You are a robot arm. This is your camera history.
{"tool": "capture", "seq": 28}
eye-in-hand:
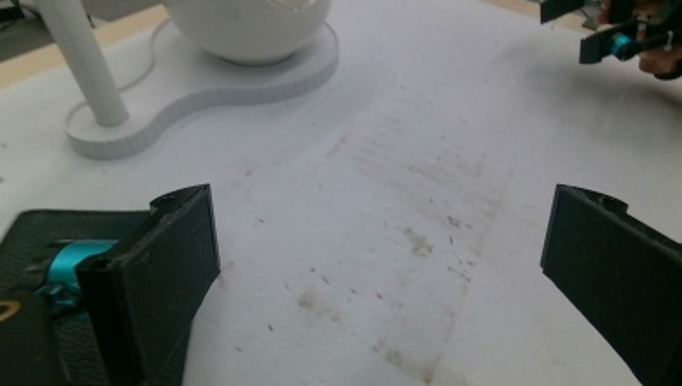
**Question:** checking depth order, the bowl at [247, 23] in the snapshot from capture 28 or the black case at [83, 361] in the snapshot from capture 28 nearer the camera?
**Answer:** The black case

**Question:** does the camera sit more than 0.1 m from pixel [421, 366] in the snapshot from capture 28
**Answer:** Yes

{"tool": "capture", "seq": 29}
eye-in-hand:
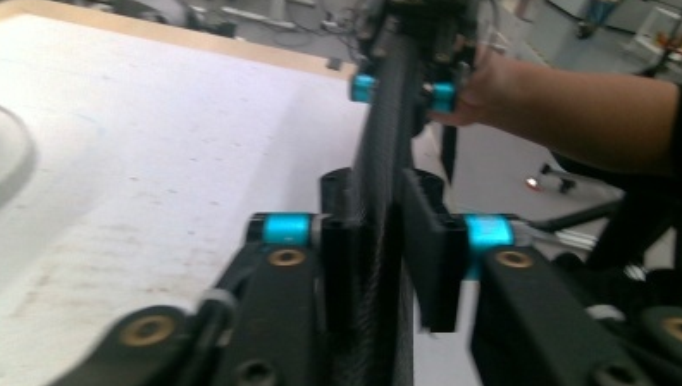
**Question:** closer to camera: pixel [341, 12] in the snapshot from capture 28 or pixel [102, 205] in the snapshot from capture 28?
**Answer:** Pixel [102, 205] in the snapshot from capture 28

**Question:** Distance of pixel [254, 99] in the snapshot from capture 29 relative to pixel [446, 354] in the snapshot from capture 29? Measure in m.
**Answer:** Approx. 0.31 m

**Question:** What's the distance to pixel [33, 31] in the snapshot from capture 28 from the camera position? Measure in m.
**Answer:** Approx. 1.56 m

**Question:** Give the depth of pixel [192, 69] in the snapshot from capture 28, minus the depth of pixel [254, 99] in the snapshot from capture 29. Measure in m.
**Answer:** -0.10 m

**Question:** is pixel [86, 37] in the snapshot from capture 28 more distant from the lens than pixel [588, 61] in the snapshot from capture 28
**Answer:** No

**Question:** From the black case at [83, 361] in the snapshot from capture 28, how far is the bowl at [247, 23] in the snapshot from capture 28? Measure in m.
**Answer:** Approx. 0.22 m

